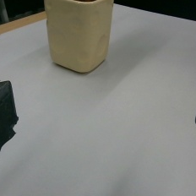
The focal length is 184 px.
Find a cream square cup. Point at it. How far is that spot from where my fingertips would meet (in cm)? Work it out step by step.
Where the fingertips would meet: at (109, 105), depth ≈ 11.2 cm
Cream square cup: at (80, 33), depth ≈ 25.1 cm
Forward = object depth − fingertip depth = 25.1 − 11.2 = 13.9 cm
Right of the fingertips ≈ -2.6 cm
Down from the fingertips ≈ -9.0 cm
Total distance = √(forward² + right² + down²) = √(13.9² + (-2.6)² + (-9.0)²) = 16.8 cm
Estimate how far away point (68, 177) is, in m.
0.169
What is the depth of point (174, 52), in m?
0.377
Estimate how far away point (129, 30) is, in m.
0.459
